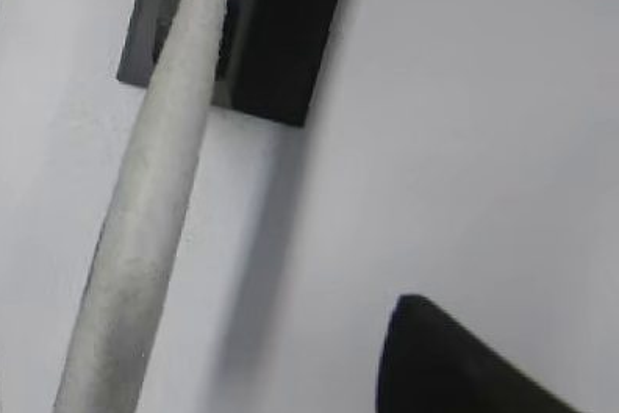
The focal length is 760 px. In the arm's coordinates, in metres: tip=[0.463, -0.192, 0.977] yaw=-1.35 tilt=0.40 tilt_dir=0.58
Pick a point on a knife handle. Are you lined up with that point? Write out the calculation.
Knife handle: at (139, 216)
Where the gripper would land: (249, 237)
Error right in the picture ≈ -0.017 m
Error up in the picture ≈ 0.019 m
Picture right, in the arm's axes = (cos(yaw), sin(yaw)) = (cos(-1.35), sin(-1.35)) = (0.219, -0.976)
Picture up, in the arm's axes = (-sin(yaw), cos(yaw)) = (0.976, 0.219)
Move = error right × picture right + error up × picture up = -0.017 × (0.219, -0.976) + 0.019 × (0.976, 0.219) = (0.015, 0.021) m
New position = tip + move = (0.463, -0.192) + (0.015, 0.021) = (0.478, -0.171) m
Length of the move = √(0.015² + 0.021²) = 0.026 m
Lined up (within 0.02 m)? 0.026 ≥ 0.02, so no
